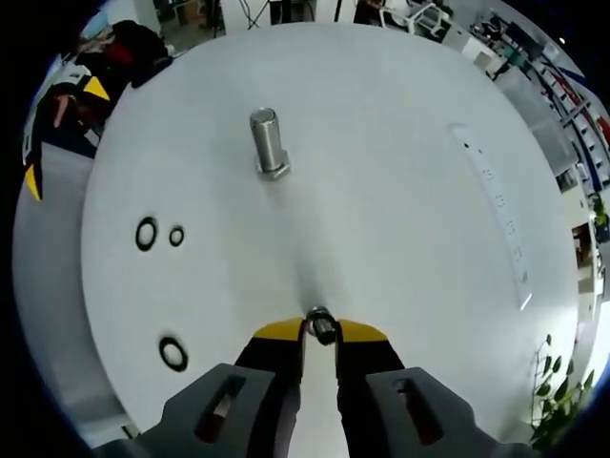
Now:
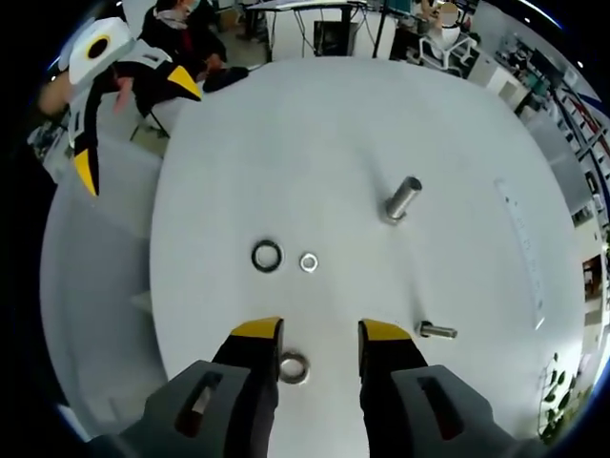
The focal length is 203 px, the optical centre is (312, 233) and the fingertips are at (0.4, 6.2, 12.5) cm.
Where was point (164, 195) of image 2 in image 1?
[91, 193]
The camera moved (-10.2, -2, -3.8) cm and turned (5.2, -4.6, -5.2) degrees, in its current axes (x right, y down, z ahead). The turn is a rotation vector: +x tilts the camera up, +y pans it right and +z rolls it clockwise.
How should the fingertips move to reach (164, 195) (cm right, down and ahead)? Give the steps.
Match in image 1: (91, 193)
Lens distortion: too large to triangulate
Depth ~ 23.0 cm
Right of the camera ~ -21.1 cm
Down from the camera ~ -5.5 cm
From the fingertips = (right, down, depth) - fingertips = (-21.1, -5.5, 23.0) - (0.4, 6.2, 12.5) = (-21.5, -11.7, 10.5) cm
Between the fingers? no
